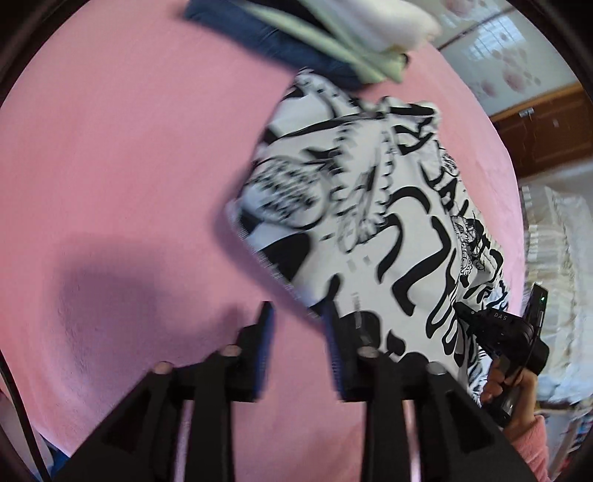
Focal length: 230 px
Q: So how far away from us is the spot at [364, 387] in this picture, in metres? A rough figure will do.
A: 0.07 m
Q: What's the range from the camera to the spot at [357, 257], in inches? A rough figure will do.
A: 6 in
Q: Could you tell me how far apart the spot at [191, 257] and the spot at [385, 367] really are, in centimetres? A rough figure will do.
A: 13 cm
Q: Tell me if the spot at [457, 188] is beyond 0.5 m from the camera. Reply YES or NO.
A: NO
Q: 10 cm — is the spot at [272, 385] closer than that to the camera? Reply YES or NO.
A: NO
